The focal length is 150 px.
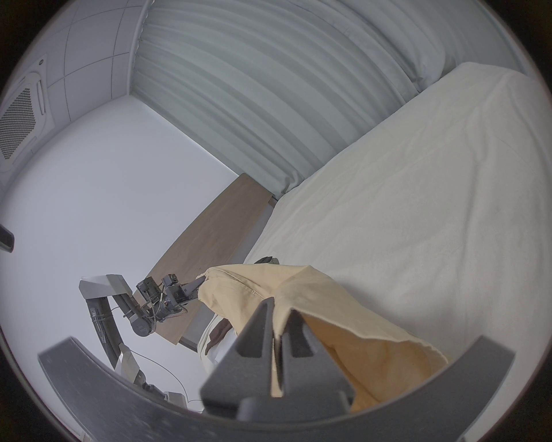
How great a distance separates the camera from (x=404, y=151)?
0.384 metres

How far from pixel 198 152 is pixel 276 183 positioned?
2.892 feet

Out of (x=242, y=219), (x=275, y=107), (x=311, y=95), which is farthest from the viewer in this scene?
(x=242, y=219)

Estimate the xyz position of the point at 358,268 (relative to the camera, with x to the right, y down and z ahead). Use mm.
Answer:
(186, 105, 298)

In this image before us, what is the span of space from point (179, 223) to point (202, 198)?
30.6cm

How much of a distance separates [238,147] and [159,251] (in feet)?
3.596

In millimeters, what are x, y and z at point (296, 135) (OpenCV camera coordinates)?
(164, -655, 1041)

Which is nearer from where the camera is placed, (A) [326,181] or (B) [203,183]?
(A) [326,181]

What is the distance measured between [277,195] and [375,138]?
1.002 metres

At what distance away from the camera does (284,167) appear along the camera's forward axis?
4.285ft

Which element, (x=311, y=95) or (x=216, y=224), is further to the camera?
(x=216, y=224)

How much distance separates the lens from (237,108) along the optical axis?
102.8cm

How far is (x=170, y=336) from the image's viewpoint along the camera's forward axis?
25.54 inches

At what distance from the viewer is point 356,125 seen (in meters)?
0.833

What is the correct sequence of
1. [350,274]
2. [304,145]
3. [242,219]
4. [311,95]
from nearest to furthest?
1. [350,274]
2. [311,95]
3. [304,145]
4. [242,219]

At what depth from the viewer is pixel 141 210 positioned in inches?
36.16

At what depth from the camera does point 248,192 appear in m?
1.408

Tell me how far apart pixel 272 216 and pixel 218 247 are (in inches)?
20.42

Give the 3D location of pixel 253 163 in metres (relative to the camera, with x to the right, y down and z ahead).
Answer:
(-0.211, -0.544, 1.353)

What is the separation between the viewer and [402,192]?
1.021 ft

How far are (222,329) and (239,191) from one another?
112.0cm

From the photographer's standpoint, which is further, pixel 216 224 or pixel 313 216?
pixel 216 224

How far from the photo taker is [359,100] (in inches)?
28.09
